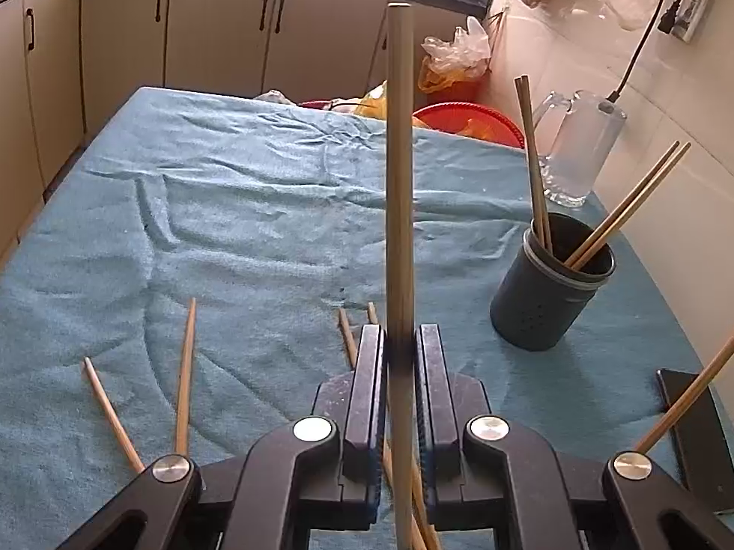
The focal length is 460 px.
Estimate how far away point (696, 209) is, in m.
0.596
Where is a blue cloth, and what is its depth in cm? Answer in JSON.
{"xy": [252, 209], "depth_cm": 44.2}
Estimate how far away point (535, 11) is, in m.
1.131
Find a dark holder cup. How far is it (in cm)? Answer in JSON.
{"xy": [544, 296], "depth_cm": 35.6}
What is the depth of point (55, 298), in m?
0.286
